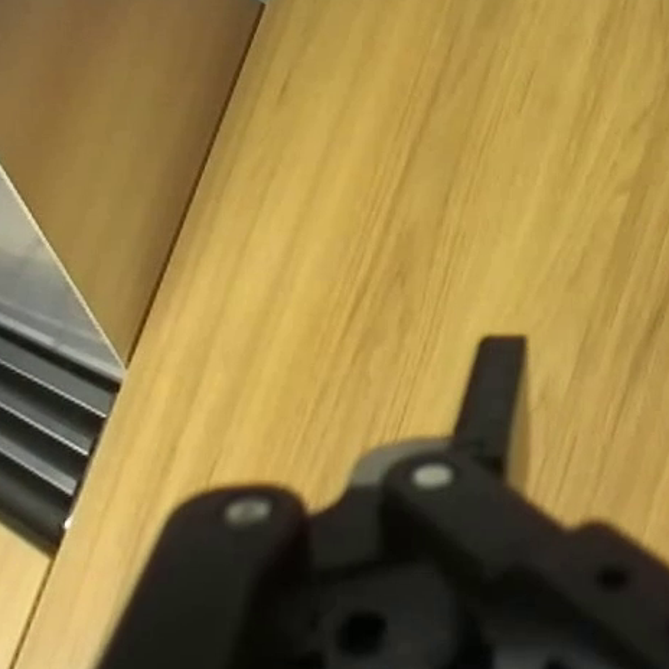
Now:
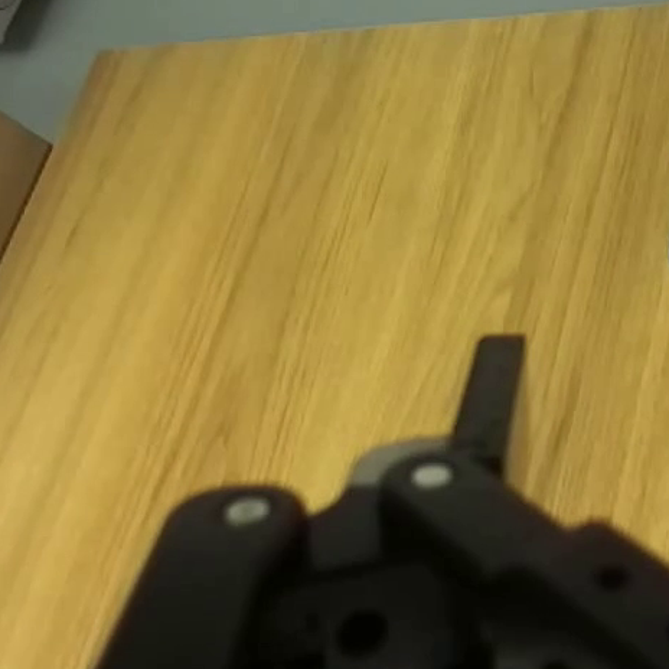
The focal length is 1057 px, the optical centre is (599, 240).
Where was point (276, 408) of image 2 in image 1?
[441, 263]
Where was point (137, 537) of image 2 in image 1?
[337, 348]
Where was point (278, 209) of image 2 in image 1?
[447, 91]
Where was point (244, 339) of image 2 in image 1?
[417, 201]
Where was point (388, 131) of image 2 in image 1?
[538, 33]
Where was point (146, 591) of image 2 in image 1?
on the gripper
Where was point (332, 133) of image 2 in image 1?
[492, 27]
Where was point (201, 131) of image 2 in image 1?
[384, 10]
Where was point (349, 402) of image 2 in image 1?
[497, 267]
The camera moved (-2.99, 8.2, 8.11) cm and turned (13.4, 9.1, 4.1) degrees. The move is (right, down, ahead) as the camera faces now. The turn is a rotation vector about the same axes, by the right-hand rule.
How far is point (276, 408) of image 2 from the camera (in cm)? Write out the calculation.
Same point in image 1: (441, 263)
Lens distortion: small
Without the rotation = (441, 263) rotated by (-13.4, -9.1, -4.1) degrees = (266, 541)
Parallax in y = 541 - 408 = 133 px
Pixels from centre = 541 - 240 = 301 px
Depth = (focal length * move down - pixels from centre * move ahead) / parallax = (1057 * 8.2 - 301 * 8.11) / 133 = (8667.4 - 2441.11) / 133 = 6226.29 / 133 = 46.8 cm
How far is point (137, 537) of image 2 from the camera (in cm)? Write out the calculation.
Same point in image 1: (337, 348)
Lens distortion: small
Without the rotation = (337, 348) rotated by (-13.4, -9.1, -4.1) degrees = (147, 651)
Parallax in y = 651 - 537 = 114 px
Pixels from centre = 651 - 240 = 411 px
Depth = (focal length * move down - pixels from centre * move ahead) / parallax = (1057 * 8.2 - 411 * 8.11) / 114 = (8667.4 - 3333.21) / 114 = 5334.19 / 114 = 46.8 cm
